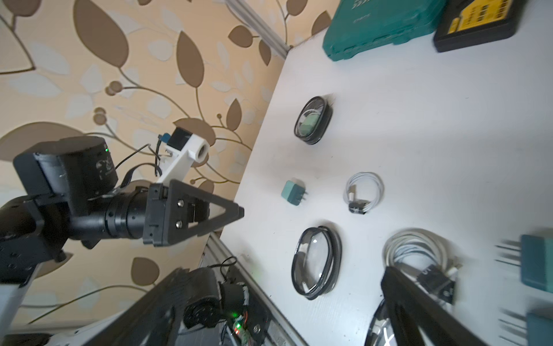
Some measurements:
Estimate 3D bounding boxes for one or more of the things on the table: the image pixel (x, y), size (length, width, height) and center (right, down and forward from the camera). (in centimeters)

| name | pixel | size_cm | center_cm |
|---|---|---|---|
| teal power adapter | [293, 193] | [4.1, 3.4, 2.7] | [3.9, 4.3, 43.6] |

